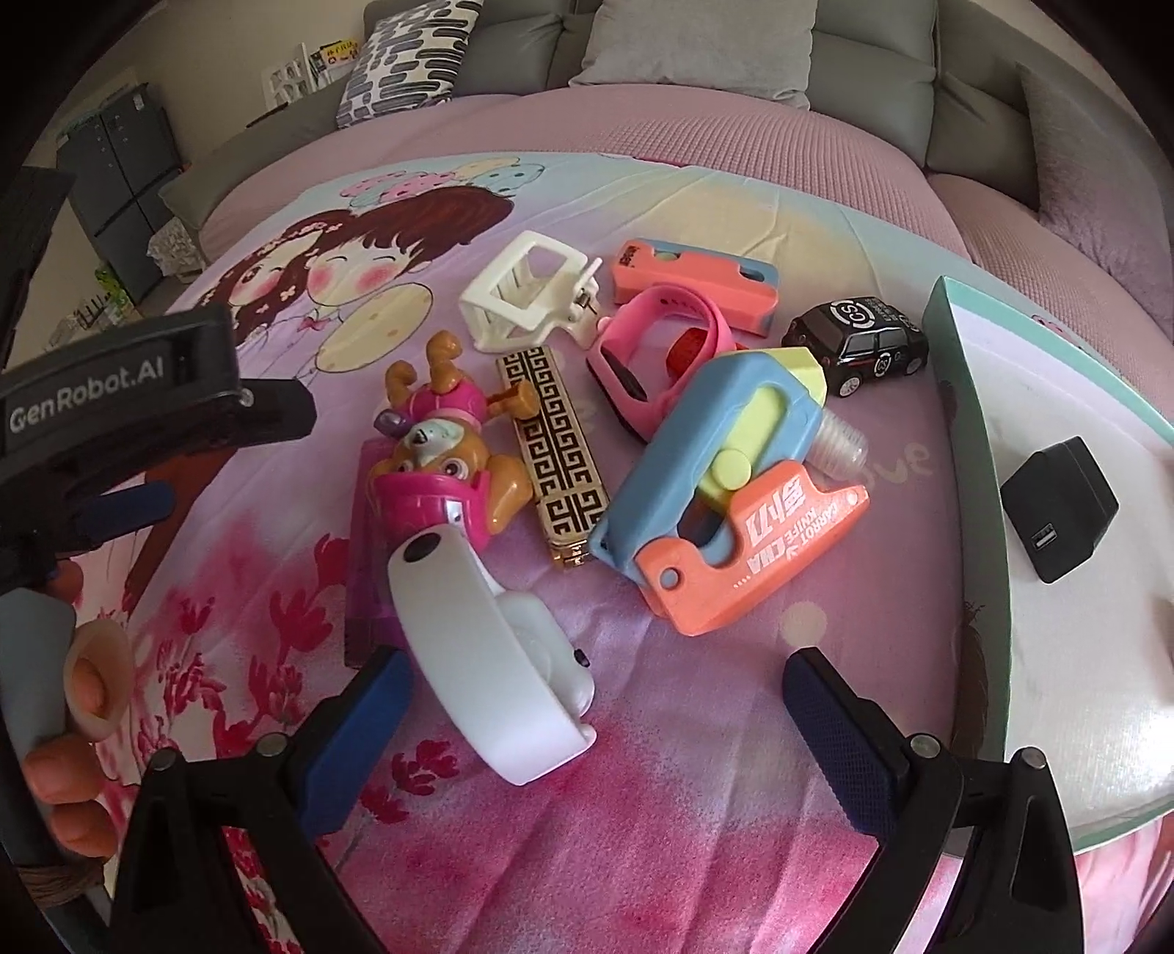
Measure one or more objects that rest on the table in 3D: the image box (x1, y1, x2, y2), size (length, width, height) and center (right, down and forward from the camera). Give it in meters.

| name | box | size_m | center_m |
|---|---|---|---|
| white plastic holder | [387, 525, 597, 786] | [0.056, 0.028, 0.039] | [-0.019, 0.039, 0.094] |

